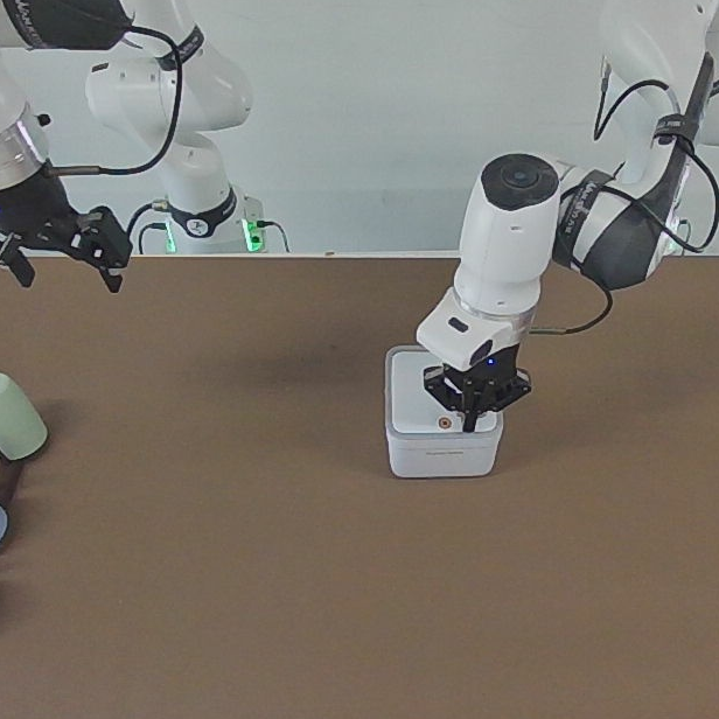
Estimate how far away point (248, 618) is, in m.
0.878
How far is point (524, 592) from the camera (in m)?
0.904
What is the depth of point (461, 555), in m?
0.931
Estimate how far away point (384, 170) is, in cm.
184.8
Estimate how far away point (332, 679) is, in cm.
83.7
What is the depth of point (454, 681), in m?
0.841
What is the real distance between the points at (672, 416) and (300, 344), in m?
0.580
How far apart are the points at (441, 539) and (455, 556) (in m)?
0.029
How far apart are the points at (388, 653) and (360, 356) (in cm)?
45.7
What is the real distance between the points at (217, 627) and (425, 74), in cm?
129.4
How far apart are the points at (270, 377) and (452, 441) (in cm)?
34.3
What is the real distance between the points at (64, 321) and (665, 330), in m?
0.967
